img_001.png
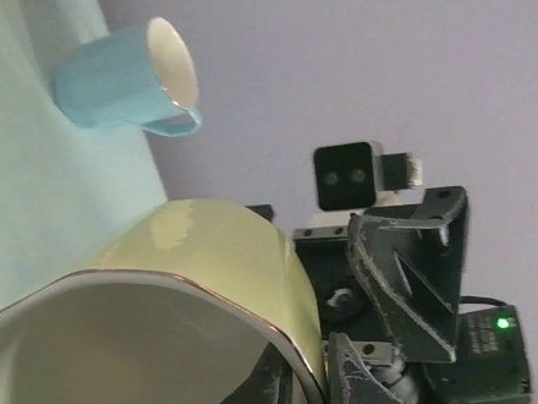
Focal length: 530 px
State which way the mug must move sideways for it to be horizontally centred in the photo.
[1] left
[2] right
[2]
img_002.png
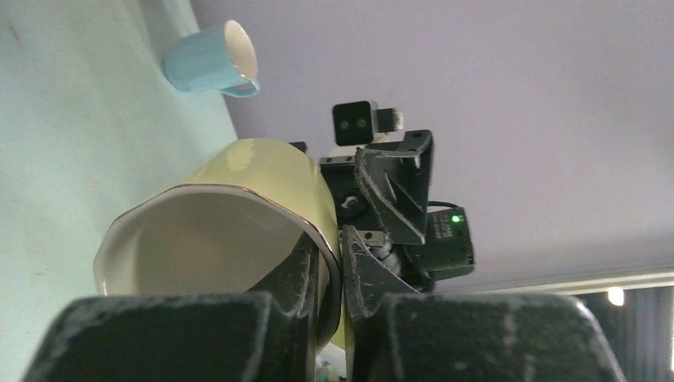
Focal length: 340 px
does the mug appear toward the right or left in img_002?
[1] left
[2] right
[1]
